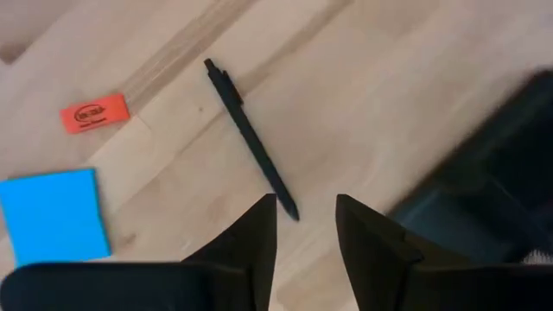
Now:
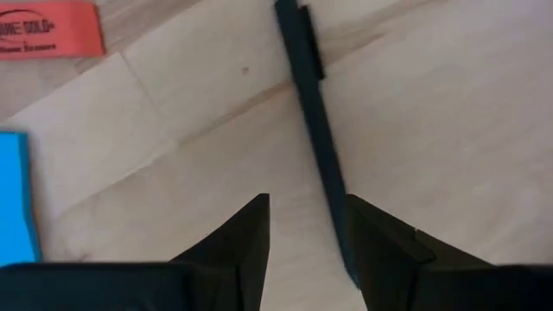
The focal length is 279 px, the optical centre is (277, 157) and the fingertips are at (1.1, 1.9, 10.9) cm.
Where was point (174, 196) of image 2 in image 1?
[178, 188]
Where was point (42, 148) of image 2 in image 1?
[103, 174]
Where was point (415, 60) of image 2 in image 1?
[291, 83]
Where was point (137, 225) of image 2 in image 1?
[161, 210]
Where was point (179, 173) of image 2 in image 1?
[179, 173]
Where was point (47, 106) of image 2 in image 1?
[103, 151]
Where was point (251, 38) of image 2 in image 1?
[200, 92]
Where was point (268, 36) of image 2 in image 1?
[209, 89]
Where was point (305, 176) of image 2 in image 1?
[247, 160]
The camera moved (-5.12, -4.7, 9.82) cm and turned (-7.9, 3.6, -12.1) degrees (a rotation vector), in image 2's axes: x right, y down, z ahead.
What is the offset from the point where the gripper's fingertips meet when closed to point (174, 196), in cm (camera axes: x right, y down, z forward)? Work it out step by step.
In image 1: (178, 188)
Lens distortion: small
Without the rotation = (178, 188) rotated by (7.9, -3.6, 12.1) degrees = (158, 126)
Shift in y = 126 - 196 = -70 px
Pixels from centre = 126 - 157 = -31 px
Depth = (focal length · move down - pixels from centre · move ahead) / shift = (279 · (-4.7) - (-31) · 9.82) / (-70) = (-1311.3 - (-304.42)) / (-70) = -1006.88 / (-70) = 14.4 cm
Right of the camera = (x - centre x) · depth / focal length = (174 - 277) · 14.4 / 279 = -5.3 cm
Down from the camera = (y - centre y) · depth / focal length = (196 - 157) · 14.4 / 279 = 2.0 cm
Offset = (right, down, depth) - fingertips = (-5.3, 2.0, 14.4) - (1.1, 1.9, 10.9) = (-6.4, 0.1, 3.5) cm
Would closing now pinch that exact spot? no
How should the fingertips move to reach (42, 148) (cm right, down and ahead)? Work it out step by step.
In image 1: (103, 174)
Lens distortion: small
Without the rotation = (103, 174) rotated by (7.9, -3.6, 12.1) degrees = (80, 95)
Shift in y = 95 - 148 = -53 px
Pixels from centre = 95 - 157 = -62 px
Depth = (focal length · move down - pixels from centre · move ahead) / shift = (279 · (-4.7) - (-62) · 9.82) / (-53) = (-1311.3 - (-608.84)) / (-53) = -702.46 / (-53) = 13.3 cm
Right of the camera ≈ -11.4 cm
Down from the camera ≈ -0.4 cm
Offset = (right, down, depth) - fingertips = (-11.4, -0.4, 13.3) - (1.1, 1.9, 10.9) = (-12.5, -2.3, 2.4) cm
Would closing now pinch that exact spot? no
